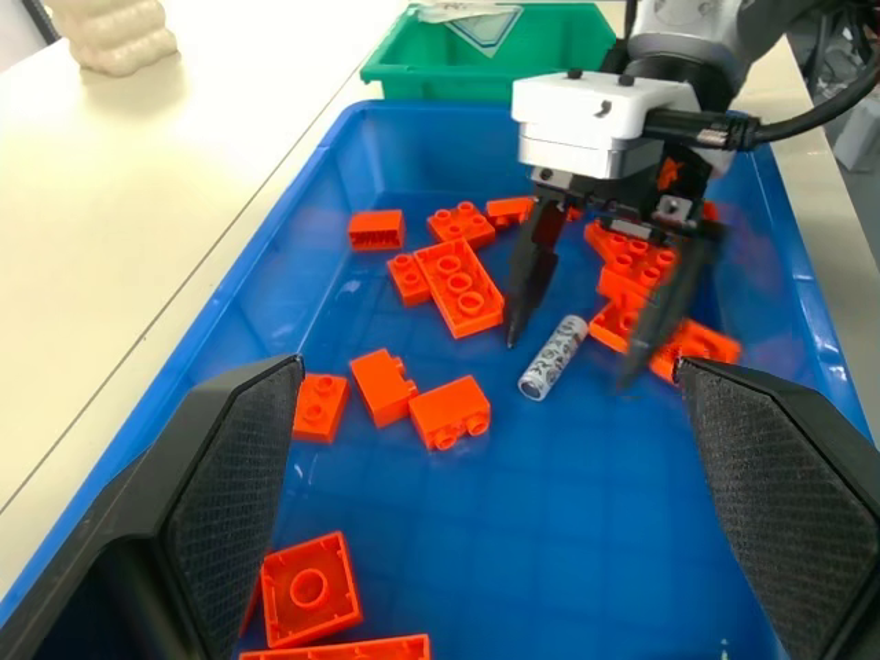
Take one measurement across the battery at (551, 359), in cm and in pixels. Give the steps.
Physical span ≈ 4.6 cm
Endpoints: (525, 397), (582, 317)
Span in pixels = √((582 − 525)² + (397 − 317)²) = 98 px
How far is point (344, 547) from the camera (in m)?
0.18
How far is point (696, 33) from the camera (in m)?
0.21
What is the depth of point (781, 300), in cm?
20.1
